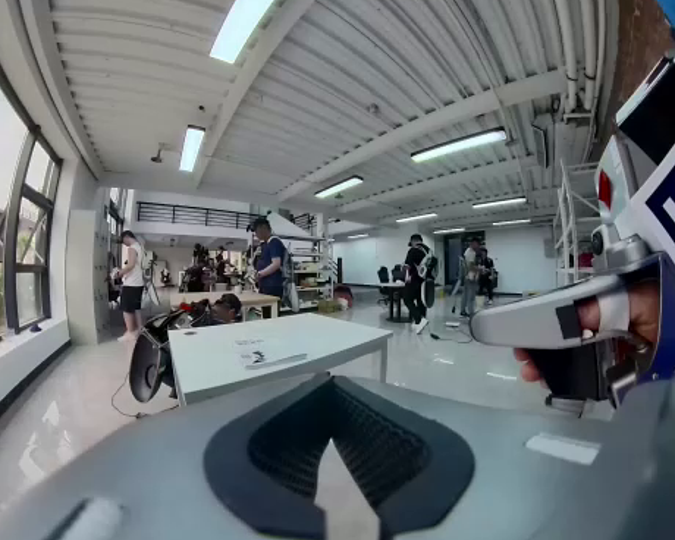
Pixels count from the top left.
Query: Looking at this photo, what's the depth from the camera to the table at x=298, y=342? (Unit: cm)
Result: approximately 78.9 centimetres
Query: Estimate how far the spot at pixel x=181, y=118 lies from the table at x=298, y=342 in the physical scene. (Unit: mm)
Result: approximately 3041 millimetres
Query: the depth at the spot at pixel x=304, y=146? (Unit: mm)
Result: approximately 3041 millimetres
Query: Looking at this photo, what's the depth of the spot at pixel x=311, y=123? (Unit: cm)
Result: approximately 252.1 centimetres
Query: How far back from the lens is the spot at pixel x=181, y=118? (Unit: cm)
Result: approximately 203.0 centimetres
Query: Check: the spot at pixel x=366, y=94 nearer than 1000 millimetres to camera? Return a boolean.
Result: false
